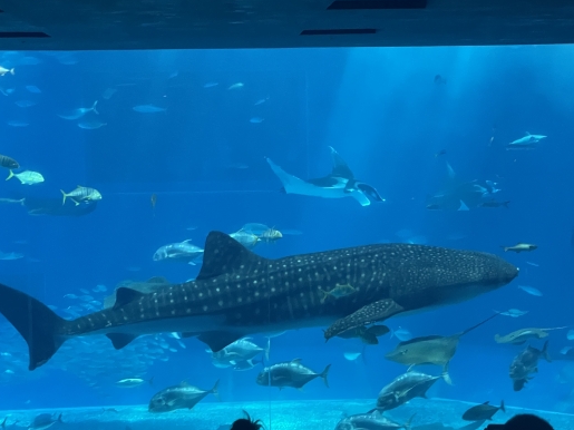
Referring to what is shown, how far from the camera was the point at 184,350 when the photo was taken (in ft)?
73.9

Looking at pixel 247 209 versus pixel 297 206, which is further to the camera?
pixel 297 206

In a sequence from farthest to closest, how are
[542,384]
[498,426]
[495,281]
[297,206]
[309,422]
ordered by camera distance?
[297,206], [542,384], [309,422], [495,281], [498,426]

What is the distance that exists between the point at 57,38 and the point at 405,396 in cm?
569

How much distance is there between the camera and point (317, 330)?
23348 mm

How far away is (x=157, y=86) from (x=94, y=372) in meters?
15.5

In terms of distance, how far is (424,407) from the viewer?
14.0m

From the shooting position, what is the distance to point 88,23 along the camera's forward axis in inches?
207

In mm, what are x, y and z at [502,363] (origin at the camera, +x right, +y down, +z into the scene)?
(7497, 5188, 20094)

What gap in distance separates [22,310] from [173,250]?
7.40m

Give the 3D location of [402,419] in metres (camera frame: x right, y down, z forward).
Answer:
(2.42, 4.28, 12.01)

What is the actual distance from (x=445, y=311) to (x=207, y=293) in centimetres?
1888

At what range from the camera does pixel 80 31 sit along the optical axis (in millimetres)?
5524

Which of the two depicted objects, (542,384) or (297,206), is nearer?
(542,384)

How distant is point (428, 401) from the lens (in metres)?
15.1

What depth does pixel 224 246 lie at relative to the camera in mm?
5420

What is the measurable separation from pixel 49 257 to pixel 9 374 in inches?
320

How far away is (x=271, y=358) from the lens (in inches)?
860

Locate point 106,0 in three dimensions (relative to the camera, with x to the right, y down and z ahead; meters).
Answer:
(-1.45, -1.72, 4.61)

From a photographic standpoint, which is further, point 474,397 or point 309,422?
point 474,397

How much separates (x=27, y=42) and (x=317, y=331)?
18957 millimetres

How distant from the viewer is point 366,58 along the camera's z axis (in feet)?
105

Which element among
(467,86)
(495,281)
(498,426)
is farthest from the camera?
(467,86)
